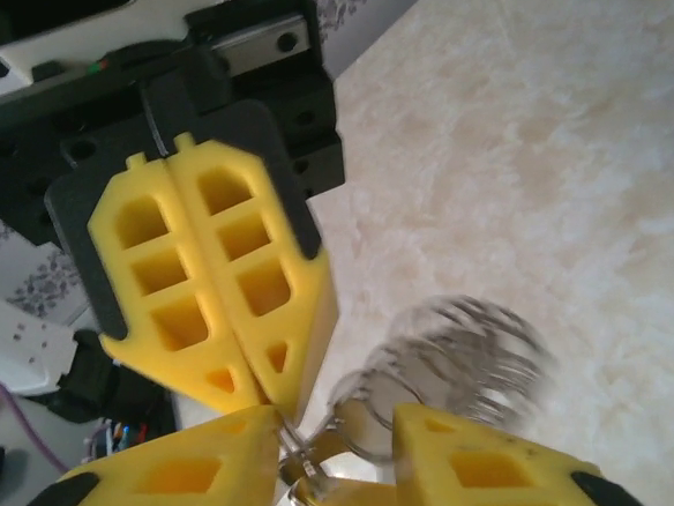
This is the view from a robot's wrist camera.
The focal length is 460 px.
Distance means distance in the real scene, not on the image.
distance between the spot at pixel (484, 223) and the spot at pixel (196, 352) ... 0.382 m
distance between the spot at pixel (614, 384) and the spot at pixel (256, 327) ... 0.308 m
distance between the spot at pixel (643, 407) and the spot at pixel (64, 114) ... 0.353 m
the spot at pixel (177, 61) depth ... 0.110 m
